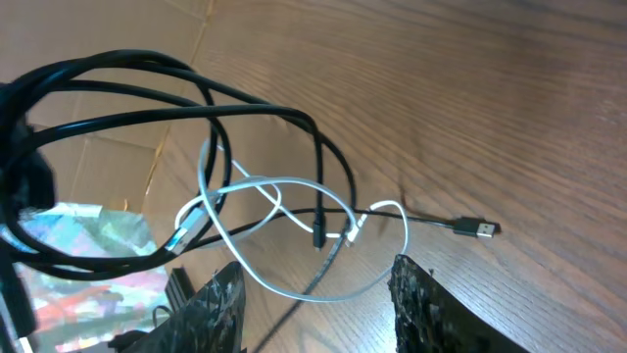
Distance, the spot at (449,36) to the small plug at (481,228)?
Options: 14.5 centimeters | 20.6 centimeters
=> 20.6 centimeters
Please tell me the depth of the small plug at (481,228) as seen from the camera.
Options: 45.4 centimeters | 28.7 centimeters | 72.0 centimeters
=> 28.7 centimeters
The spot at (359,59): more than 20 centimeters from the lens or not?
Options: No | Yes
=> Yes
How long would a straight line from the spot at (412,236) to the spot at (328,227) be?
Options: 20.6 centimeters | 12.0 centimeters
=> 12.0 centimeters
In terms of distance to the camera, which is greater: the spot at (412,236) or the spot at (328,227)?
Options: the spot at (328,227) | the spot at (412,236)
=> the spot at (328,227)
